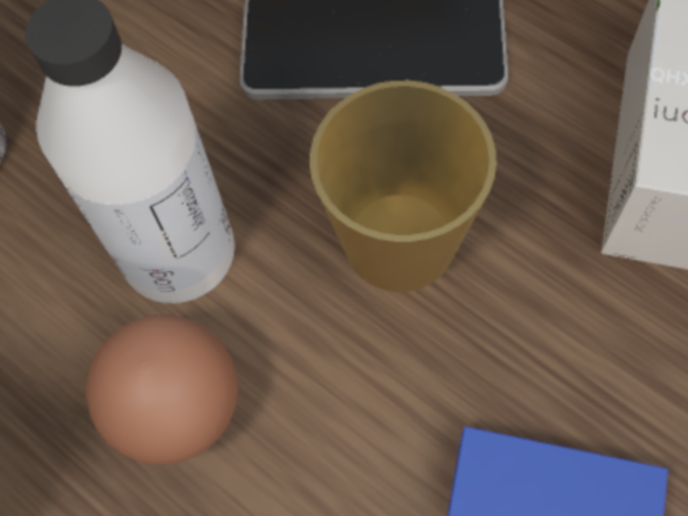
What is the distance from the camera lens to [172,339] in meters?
0.39

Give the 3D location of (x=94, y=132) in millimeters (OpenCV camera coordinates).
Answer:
(-91, -46, 339)

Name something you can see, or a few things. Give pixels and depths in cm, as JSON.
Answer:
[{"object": "block", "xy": [559, 497], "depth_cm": 39.6}, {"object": "bottle", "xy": [129, 151], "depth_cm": 34.7}, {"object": "ball", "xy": [161, 390], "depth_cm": 37.8}]

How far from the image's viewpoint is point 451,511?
1.297 ft

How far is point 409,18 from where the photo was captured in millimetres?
523

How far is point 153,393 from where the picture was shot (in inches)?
14.87

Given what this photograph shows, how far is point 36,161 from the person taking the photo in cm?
50.3

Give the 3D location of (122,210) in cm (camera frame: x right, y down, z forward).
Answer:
(-9.0, -1.9, 37.3)

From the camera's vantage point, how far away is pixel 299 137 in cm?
50.3

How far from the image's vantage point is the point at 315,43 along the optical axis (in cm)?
51.8

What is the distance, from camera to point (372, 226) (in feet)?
1.55
